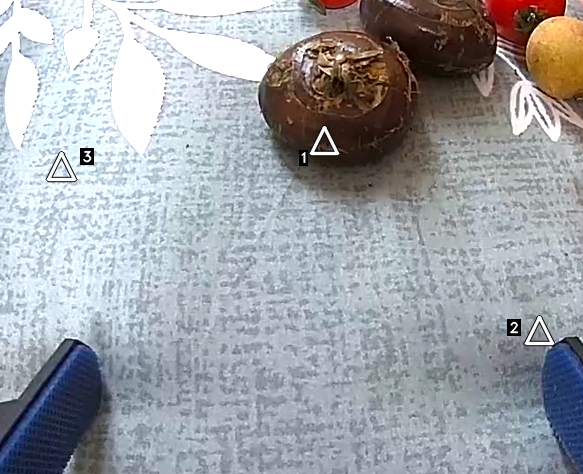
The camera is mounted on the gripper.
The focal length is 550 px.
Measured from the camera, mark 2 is 11.4 centimetres away.
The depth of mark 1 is 13.4 centimetres.
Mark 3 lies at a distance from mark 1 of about 7.4 centimetres.
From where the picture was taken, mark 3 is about 14.5 centimetres away.
